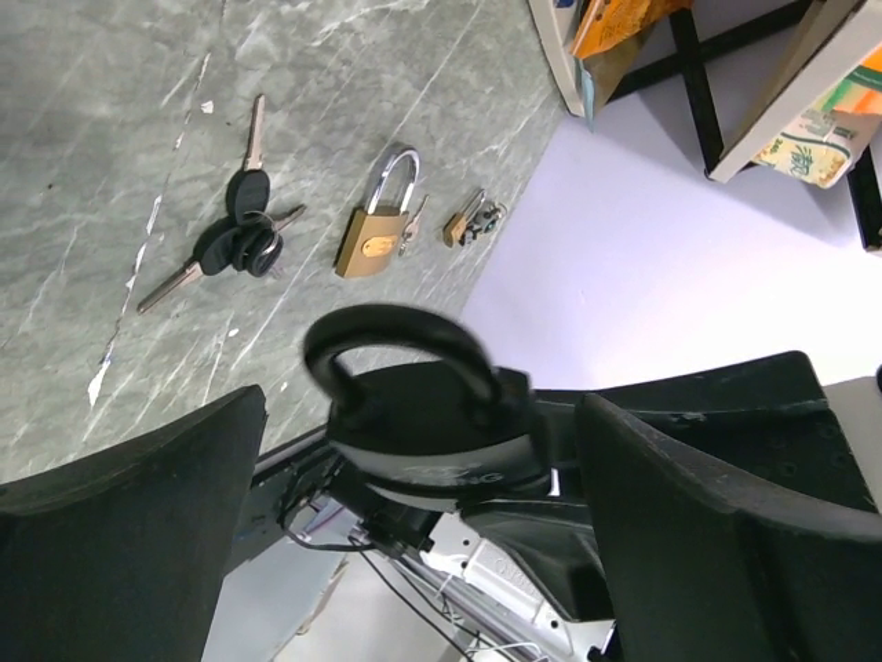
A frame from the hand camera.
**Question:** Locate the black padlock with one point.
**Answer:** column 421, row 414

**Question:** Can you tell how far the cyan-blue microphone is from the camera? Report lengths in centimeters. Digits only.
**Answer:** can't see any cyan-blue microphone

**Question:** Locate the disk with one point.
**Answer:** no disk visible

